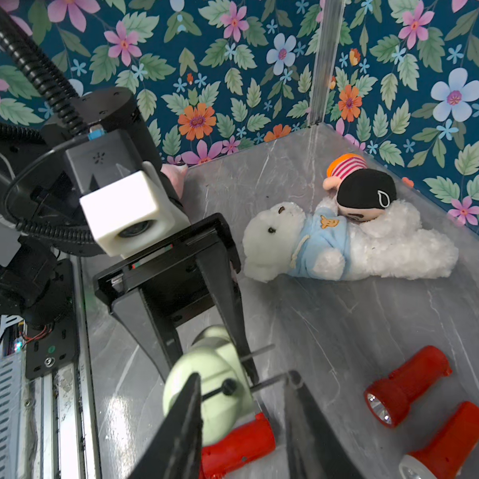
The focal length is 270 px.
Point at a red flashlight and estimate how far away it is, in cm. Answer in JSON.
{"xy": [395, 391], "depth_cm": 33.1}
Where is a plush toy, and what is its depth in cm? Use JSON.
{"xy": [323, 246], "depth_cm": 39.9}
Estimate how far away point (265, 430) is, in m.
0.32
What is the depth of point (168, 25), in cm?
53.3
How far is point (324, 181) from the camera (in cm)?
58.9
